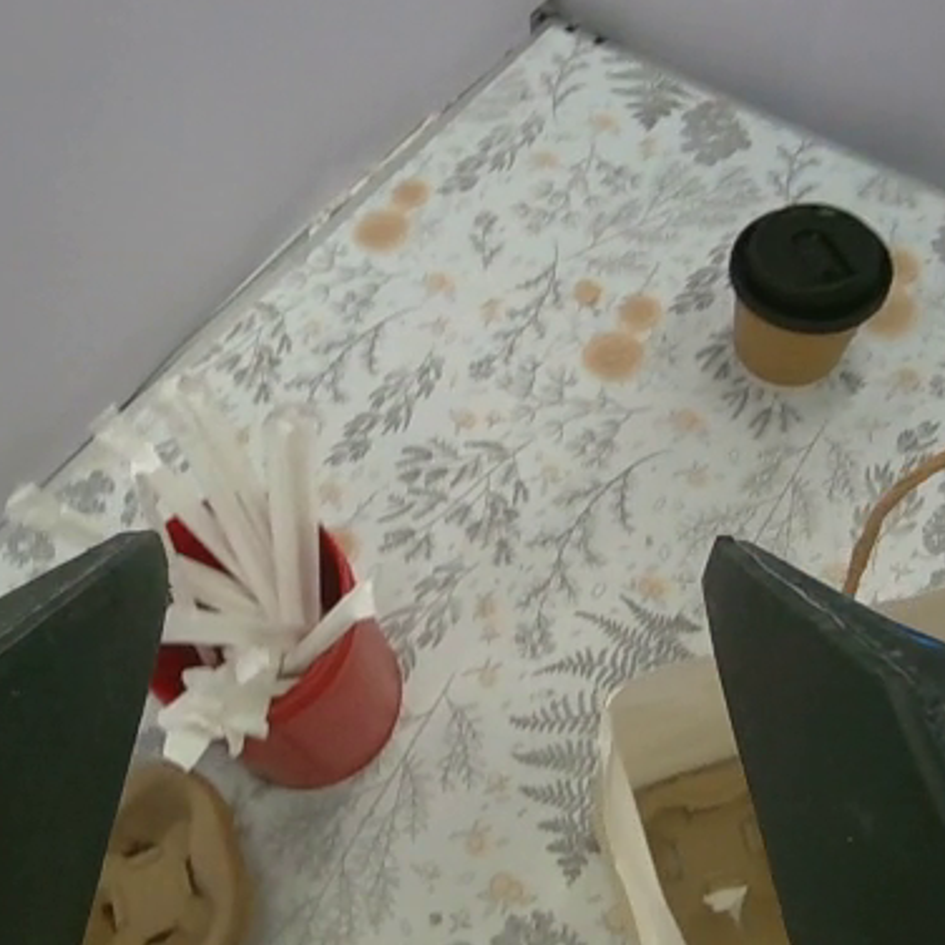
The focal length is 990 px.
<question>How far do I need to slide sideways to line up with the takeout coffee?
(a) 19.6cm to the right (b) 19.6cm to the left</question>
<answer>a</answer>
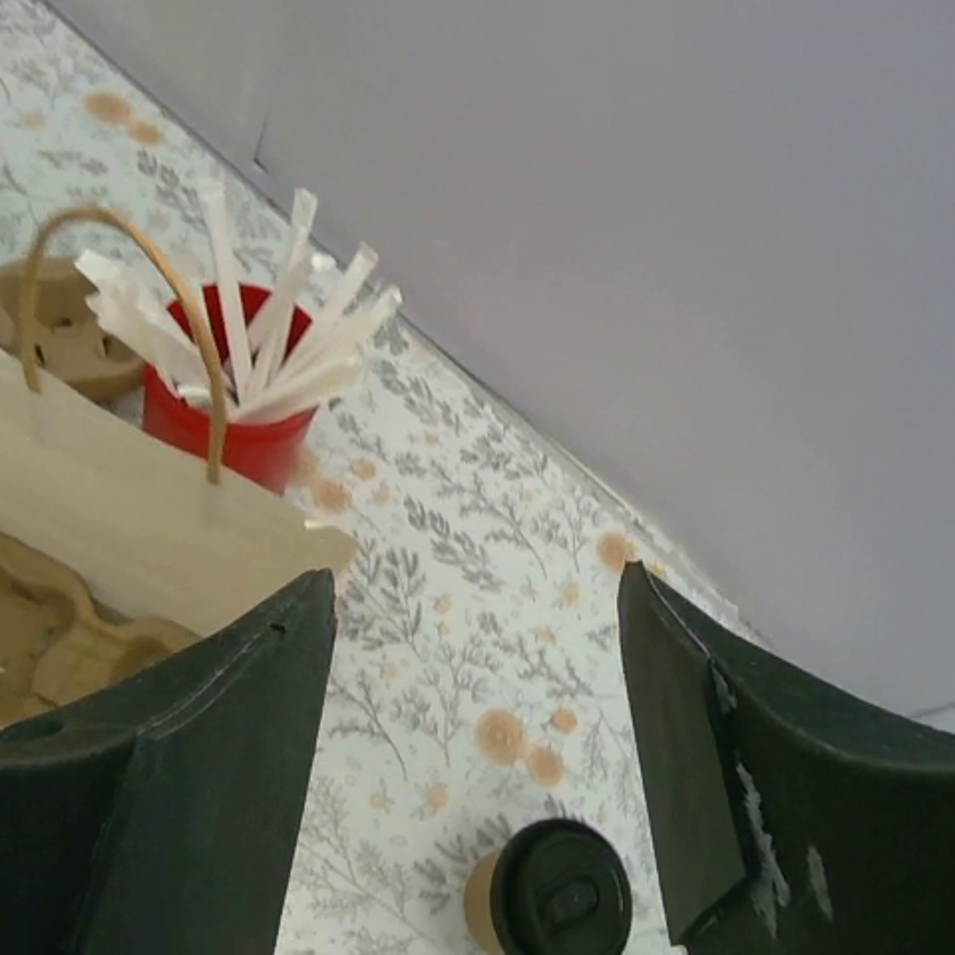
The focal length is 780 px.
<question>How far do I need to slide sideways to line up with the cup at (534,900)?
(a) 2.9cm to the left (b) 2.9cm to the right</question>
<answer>b</answer>
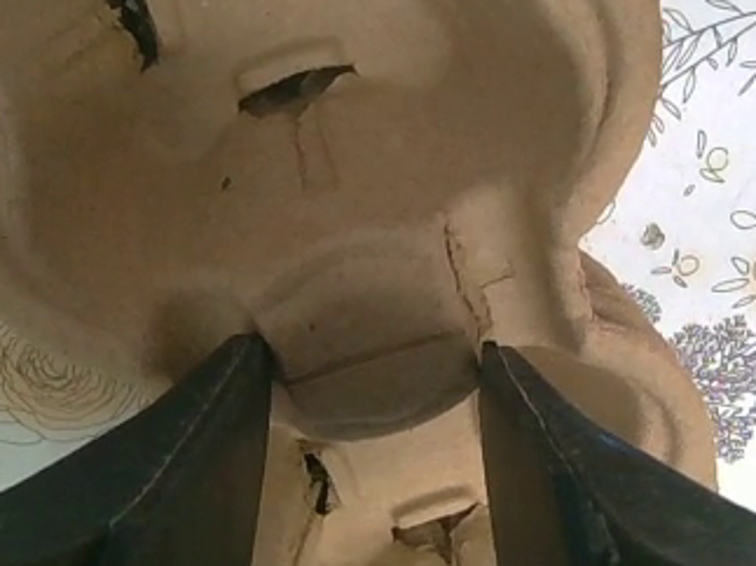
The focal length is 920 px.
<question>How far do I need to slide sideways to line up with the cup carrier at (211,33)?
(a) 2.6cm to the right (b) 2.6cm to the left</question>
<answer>b</answer>
